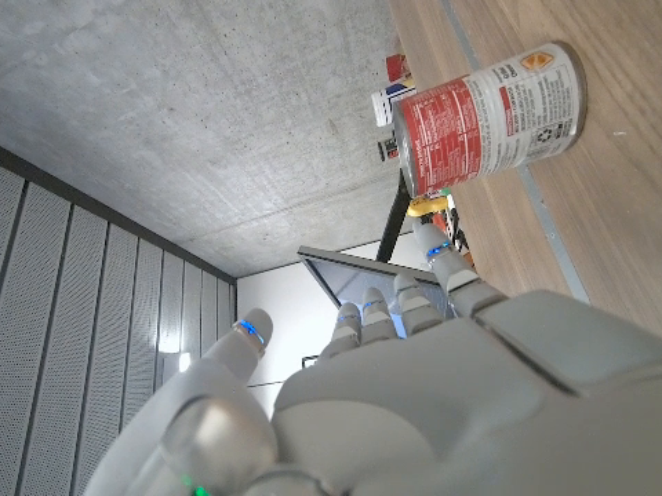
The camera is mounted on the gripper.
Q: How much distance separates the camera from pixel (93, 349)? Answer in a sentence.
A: It's 4.4 feet away.
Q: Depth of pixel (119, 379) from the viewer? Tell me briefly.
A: About 4.7 feet from the camera.
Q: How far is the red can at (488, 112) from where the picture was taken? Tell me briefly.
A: Close to 0.7 feet.
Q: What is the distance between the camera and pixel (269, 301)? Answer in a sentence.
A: Pixel (269, 301) sits about 8.4 feet away.
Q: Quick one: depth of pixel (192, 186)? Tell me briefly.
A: Roughly 5.1 feet.
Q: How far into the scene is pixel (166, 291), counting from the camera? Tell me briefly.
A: 6.1 feet, roughly.
